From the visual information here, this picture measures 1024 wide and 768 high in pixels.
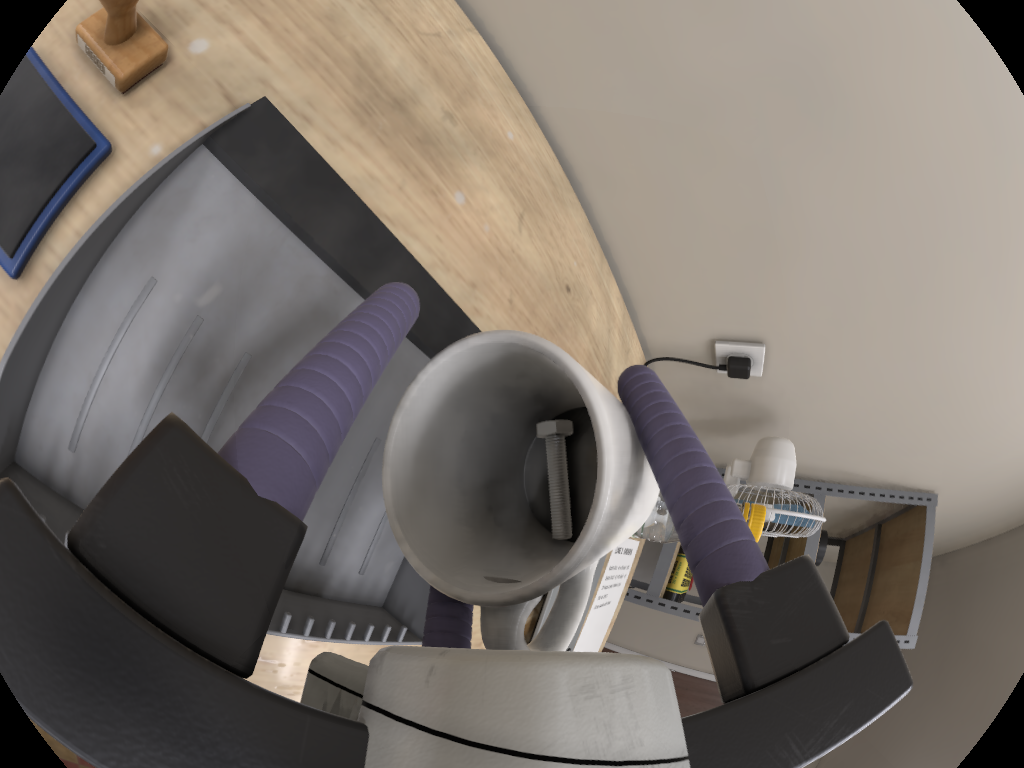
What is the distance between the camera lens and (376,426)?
0.638 ft

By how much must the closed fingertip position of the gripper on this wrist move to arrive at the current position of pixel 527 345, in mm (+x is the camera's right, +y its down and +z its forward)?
(9, -15, -45)

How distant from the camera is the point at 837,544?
43.20 inches

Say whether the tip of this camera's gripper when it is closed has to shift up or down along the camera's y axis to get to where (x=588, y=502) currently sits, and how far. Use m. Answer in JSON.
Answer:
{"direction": "down", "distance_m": 0.052}

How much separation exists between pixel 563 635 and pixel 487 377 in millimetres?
104

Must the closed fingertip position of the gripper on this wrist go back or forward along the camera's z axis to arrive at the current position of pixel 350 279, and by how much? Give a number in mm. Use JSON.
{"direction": "forward", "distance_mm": 29}

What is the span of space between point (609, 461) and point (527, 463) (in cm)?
11.4

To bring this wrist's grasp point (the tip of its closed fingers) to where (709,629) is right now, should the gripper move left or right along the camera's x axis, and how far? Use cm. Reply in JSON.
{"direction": "right", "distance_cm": 4.5}

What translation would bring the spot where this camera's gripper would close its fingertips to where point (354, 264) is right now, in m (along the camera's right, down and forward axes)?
(-0.080, -0.069, 0.029)

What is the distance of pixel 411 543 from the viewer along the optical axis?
0.337 feet

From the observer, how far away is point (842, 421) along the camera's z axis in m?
0.48

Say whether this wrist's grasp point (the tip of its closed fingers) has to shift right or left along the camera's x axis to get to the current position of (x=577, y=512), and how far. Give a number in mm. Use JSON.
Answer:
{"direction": "right", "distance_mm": 37}

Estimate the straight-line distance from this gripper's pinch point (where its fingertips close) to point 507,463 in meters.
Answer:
0.05

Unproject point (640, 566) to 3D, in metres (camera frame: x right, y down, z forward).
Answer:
(0.725, 1.030, 1.728)

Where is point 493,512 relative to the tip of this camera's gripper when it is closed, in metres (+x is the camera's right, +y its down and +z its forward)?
(-0.004, 0.052, 0.010)

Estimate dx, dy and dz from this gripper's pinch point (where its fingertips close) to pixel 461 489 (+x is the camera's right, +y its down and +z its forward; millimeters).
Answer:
(-16, 39, 1)

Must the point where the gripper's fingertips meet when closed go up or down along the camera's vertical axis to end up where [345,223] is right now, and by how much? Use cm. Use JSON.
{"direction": "up", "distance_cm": 9.2}

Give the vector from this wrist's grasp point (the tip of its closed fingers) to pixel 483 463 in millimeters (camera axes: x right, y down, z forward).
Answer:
(-8, 31, 16)

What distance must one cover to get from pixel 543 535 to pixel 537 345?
0.11 meters

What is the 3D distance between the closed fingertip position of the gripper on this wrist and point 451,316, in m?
0.11
